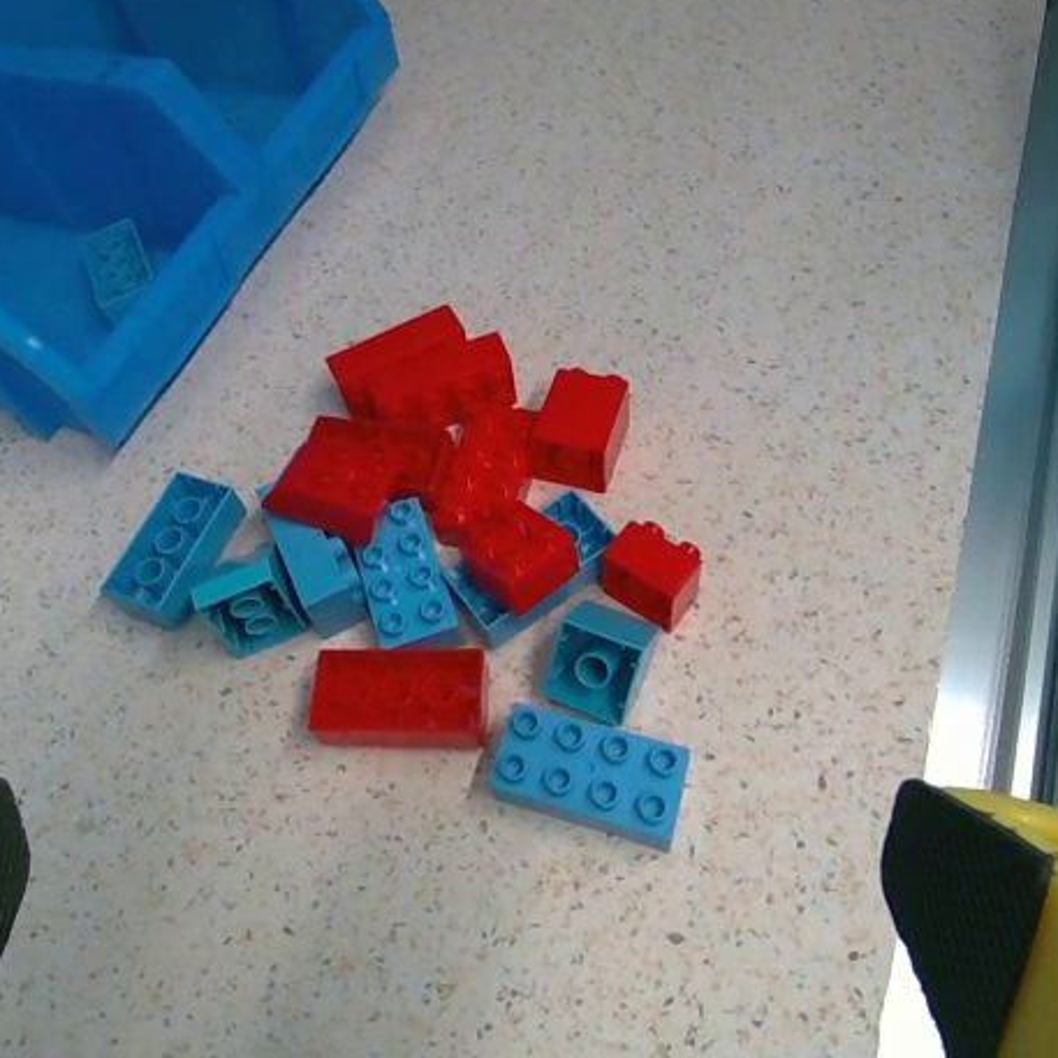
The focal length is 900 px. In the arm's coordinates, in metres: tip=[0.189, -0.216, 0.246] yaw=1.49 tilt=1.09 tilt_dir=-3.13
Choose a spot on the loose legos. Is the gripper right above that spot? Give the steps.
Loose legos: pixel (441, 538)
Where the gripper would land: (575, 1028)
Error right in the image ~ -0.043 m
Error up in the image ~ 0.179 m
Image right, in the arm's axes = (cos(yaw), sin(yaw)) = (cos(1.49), sin(1.49)) = (0.081, 0.997)
Image up, in the arm's axes = (-sin(yaw), cos(yaw)) = (-0.997, 0.081)
Move = error right * image right + error up * image up = -0.043 * (0.081, 0.997) + 0.179 * (-0.997, 0.081) = (-0.182, -0.028) m
Target = tip + move = (0.189, -0.216) + (-0.182, -0.028) = (0.007, -0.244) m
Distance to move = sqrt((-0.182)**2 + (-0.028)**2) = 0.184 m
Lined up (within 0.02 m)? 0.184 >= 0.02, so no
